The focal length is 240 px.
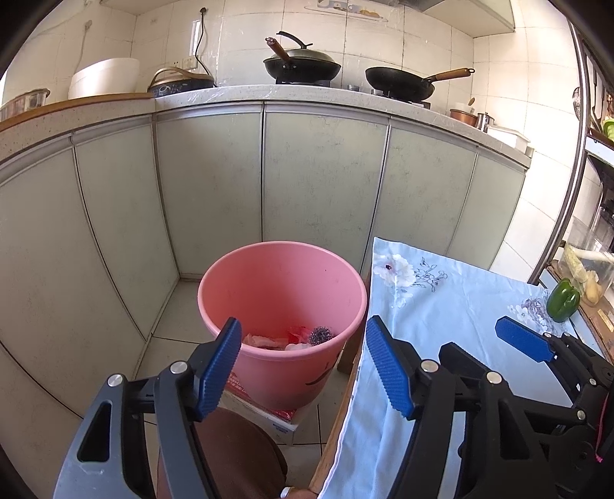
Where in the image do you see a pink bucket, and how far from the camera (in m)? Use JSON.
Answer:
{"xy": [282, 284], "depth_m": 0.427}

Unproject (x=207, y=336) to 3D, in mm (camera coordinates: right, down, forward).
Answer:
(-346, 266, 758)

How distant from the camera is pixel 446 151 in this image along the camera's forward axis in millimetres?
670

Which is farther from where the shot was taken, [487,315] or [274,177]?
[274,177]

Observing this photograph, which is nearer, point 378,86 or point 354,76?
point 378,86

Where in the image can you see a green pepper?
(562, 299)

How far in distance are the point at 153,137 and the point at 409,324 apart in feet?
2.824

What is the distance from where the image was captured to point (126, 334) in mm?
525

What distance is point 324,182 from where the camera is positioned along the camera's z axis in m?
0.743

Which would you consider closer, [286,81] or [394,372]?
[394,372]

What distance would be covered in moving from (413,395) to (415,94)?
1057 millimetres

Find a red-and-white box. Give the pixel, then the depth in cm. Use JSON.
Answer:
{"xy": [278, 418], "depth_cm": 37.7}

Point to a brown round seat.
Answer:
[238, 449]

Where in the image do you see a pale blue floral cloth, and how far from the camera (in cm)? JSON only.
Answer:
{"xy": [441, 307], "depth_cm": 30.7}

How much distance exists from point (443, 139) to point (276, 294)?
75.2 centimetres

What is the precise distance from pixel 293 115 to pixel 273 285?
0.512 m

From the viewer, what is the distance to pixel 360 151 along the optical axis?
683 mm

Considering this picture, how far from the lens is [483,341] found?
253 mm

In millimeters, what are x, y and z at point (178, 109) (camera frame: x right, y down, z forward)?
(-403, -480, 556)

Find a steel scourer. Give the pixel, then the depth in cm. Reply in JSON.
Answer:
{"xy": [321, 334], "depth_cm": 37.4}

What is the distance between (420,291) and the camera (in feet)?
1.069

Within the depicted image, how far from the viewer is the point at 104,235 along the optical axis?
43.8 centimetres

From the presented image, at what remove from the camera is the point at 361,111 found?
60.6 cm
